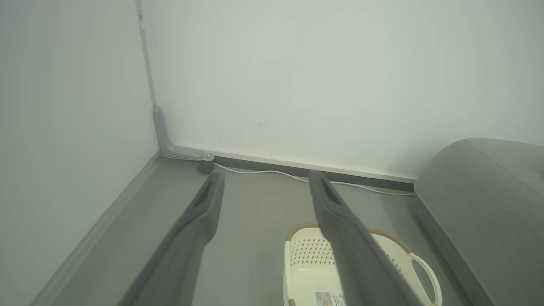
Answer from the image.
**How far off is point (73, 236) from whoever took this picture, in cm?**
47.6 cm from the camera.

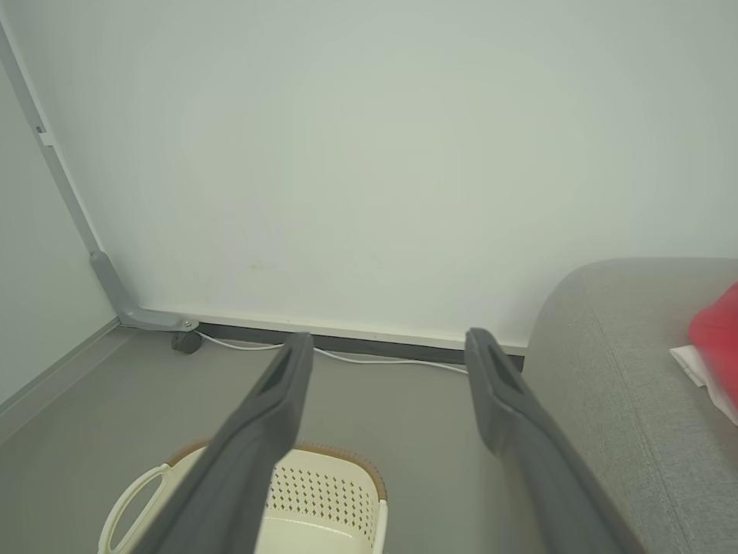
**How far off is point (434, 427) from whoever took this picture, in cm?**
71.5 cm from the camera.

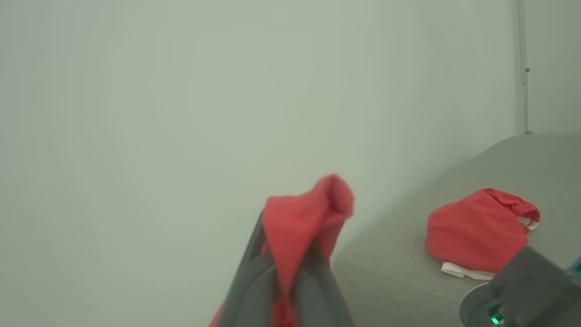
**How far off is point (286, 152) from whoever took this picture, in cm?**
79.4 cm from the camera.

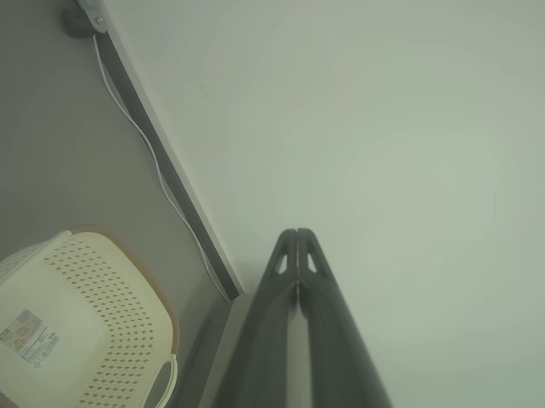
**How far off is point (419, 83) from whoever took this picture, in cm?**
60.6 cm from the camera.

